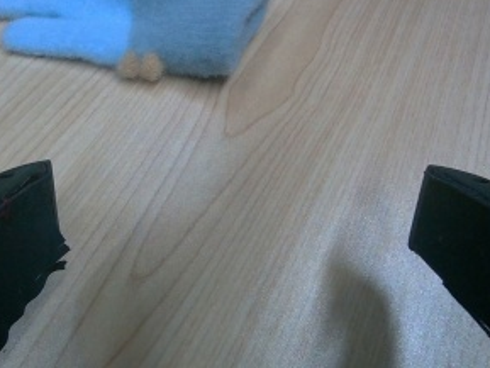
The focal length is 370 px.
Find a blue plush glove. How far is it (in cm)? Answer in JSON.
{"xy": [151, 17], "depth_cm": 14.7}
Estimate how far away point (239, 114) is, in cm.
13.8
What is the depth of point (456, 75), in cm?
14.9
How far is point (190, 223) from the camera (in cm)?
11.4
